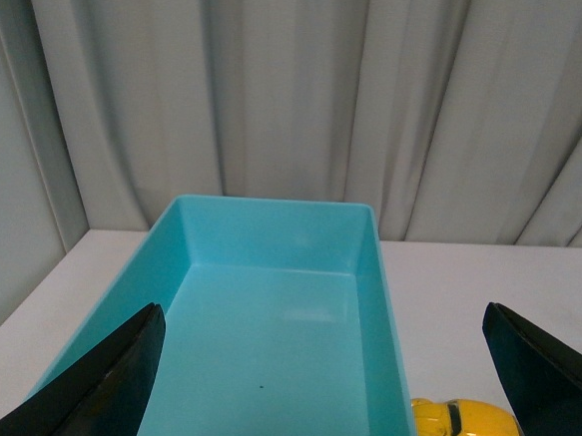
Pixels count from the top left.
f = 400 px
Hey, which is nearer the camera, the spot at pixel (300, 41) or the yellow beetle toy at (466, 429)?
the yellow beetle toy at (466, 429)
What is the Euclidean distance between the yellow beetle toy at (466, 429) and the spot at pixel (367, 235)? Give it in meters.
0.218 meters
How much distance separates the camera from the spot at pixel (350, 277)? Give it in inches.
20.1 inches
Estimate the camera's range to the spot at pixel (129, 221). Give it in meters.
0.582 meters
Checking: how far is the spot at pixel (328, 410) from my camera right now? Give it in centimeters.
35.0 centimeters
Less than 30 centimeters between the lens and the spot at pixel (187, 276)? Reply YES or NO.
NO
